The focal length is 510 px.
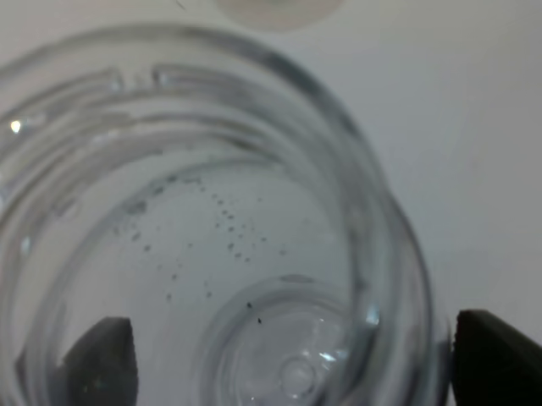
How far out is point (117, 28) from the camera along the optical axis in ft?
0.708

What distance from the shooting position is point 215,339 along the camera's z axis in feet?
0.529

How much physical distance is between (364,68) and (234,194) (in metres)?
0.068

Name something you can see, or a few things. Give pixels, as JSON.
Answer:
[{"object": "clear bottle", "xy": [254, 254]}]

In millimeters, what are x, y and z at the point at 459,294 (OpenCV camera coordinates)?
(57, 28, 156)

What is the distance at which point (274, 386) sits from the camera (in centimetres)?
15.3

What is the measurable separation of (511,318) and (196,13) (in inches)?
6.38

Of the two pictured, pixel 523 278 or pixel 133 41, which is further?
pixel 133 41

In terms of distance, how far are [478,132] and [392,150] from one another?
0.030 meters

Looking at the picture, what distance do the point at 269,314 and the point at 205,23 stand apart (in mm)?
121

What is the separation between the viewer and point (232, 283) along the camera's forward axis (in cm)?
16.9

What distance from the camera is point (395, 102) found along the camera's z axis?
0.608 feet

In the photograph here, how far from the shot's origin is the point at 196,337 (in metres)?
0.162

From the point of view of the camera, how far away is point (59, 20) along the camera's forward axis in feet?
0.727

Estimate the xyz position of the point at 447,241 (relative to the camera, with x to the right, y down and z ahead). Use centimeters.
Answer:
(5.6, 1.3, 16.3)

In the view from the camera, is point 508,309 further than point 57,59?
No

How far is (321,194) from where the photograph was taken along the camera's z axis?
0.178 m
